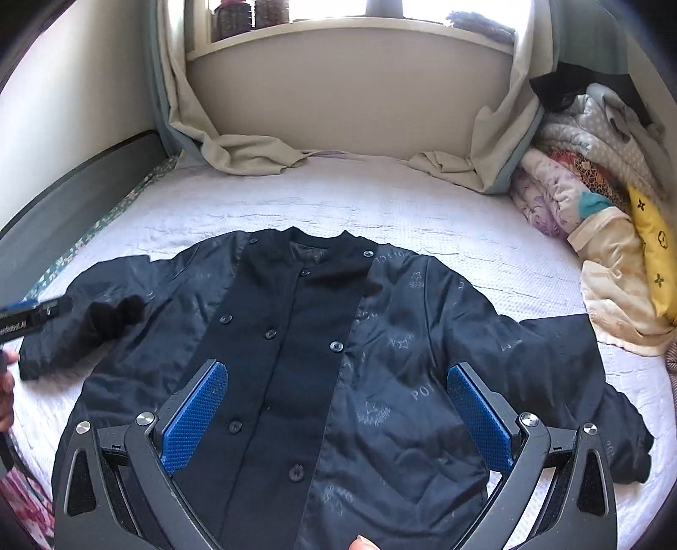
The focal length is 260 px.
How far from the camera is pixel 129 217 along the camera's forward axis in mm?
627

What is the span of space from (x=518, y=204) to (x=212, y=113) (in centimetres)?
114.2

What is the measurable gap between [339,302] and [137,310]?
0.965 ft

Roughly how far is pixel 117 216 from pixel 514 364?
43.01 inches

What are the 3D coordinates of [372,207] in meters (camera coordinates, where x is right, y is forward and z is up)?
(0.086, 0.571, 0.188)

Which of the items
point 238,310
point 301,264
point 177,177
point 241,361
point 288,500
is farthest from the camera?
point 177,177

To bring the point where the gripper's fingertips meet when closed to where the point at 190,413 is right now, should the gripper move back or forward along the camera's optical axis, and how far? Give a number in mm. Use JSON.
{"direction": "back", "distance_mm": 52}

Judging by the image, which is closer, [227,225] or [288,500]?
[288,500]

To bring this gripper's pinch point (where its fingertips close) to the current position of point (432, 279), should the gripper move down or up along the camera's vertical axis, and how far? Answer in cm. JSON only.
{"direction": "up", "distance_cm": 5.0}

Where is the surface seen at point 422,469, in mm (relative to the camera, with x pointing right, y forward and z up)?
(76, 177, -155)

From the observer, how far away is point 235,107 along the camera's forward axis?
77.2 cm

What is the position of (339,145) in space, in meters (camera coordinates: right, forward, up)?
(0.018, 0.853, 0.526)

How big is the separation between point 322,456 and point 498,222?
605 millimetres

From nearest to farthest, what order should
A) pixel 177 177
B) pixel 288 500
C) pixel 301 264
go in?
pixel 288 500 < pixel 301 264 < pixel 177 177

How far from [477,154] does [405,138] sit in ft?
0.848

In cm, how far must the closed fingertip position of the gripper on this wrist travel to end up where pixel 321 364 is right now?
16.4

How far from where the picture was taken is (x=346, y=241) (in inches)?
16.83

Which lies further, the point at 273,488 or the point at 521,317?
the point at 521,317

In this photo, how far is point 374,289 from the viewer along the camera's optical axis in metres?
0.359

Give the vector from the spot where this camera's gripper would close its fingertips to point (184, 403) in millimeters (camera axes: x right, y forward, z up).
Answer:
(-56, -52, -5)

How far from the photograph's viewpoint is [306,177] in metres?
0.700

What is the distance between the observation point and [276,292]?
360 mm

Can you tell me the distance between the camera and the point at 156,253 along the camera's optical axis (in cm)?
48.5

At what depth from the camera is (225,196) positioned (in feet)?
2.114

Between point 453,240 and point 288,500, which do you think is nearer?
point 288,500

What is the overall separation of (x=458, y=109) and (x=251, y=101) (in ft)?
2.437

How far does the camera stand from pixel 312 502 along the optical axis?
16.5 cm
